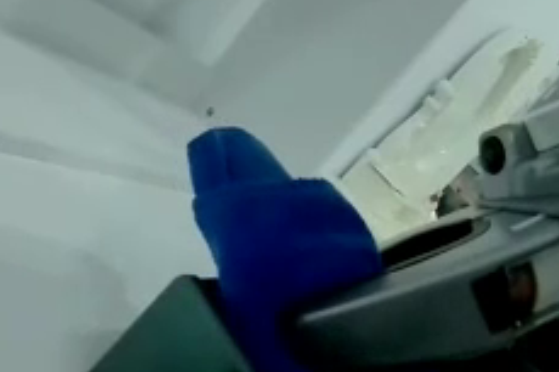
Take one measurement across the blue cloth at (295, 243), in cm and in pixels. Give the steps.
Actual size ≈ 5.7 cm
Endpoints: (220, 281), (355, 214)
Size in pixels = sqrt((355 - 220)^2 + (281 - 214)^2) = 151 px
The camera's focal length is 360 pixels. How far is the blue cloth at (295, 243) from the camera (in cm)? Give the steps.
Depth = focal length * actual size / size in pixels = 360 * 5.7 / 151 = 13.6 cm
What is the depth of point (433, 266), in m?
0.115
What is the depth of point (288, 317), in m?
0.126
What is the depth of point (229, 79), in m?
0.510
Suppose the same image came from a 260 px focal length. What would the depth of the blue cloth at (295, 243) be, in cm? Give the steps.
Depth = focal length * actual size / size in pixels = 260 * 5.7 / 151 = 9.8 cm
